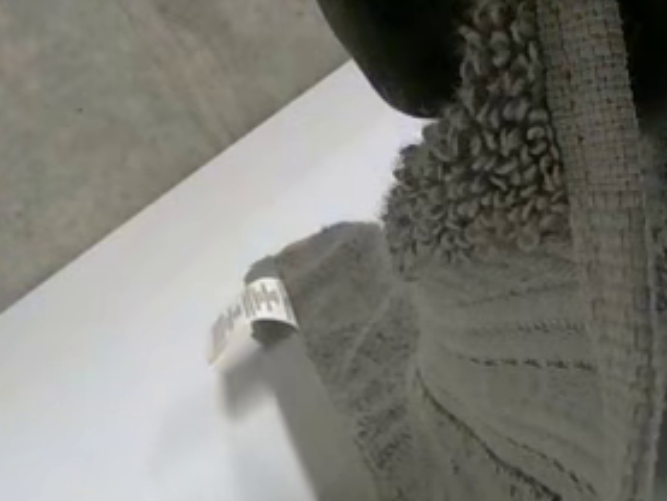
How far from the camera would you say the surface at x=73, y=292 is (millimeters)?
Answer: The camera is 659 millimeters from the surface at x=73, y=292.
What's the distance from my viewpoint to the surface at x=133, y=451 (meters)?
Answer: I'd estimate 0.426 meters.
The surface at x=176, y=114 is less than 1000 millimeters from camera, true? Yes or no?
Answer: yes
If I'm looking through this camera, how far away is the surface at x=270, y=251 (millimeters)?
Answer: It's roughly 539 millimeters from the lens.
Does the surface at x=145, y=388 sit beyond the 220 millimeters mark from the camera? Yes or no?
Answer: yes
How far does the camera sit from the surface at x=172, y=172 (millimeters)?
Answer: Approximately 747 millimeters.
